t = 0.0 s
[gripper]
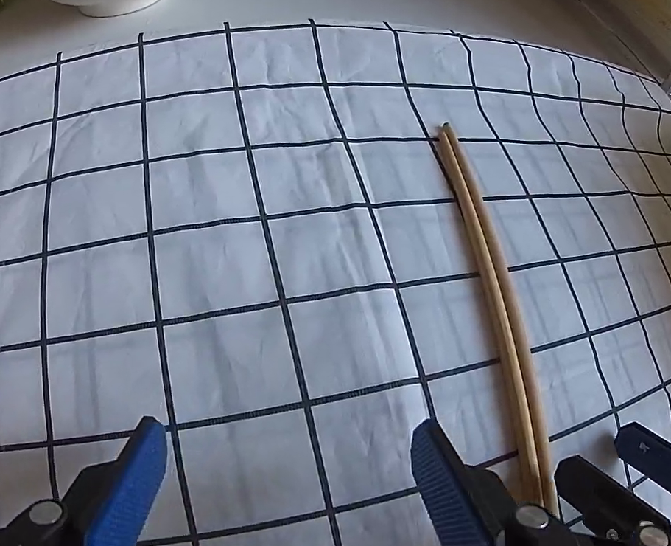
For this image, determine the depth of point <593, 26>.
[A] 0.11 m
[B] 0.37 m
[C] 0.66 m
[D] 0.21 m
B
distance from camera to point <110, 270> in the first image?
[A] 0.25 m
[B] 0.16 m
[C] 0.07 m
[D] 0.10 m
B
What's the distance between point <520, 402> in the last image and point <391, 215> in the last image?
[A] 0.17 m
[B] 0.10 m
B
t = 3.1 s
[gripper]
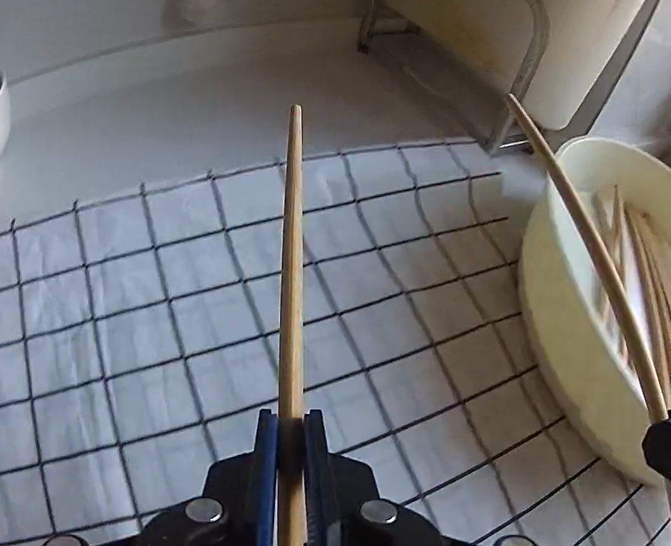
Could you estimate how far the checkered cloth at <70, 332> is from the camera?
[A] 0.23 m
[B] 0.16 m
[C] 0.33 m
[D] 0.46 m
A
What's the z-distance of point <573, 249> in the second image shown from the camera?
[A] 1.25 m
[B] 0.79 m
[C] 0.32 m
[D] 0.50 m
C
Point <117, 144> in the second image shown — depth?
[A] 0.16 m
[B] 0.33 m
B
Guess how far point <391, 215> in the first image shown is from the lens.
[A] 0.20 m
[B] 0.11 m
A
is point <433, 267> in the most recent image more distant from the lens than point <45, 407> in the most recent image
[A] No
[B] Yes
B
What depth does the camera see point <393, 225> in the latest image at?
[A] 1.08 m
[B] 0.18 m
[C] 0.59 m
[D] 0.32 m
D
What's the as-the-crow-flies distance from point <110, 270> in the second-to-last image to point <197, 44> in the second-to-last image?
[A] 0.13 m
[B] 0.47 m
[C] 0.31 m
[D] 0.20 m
A
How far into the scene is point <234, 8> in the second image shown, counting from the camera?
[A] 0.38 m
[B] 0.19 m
A
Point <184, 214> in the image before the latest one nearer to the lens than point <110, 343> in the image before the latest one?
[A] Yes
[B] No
B
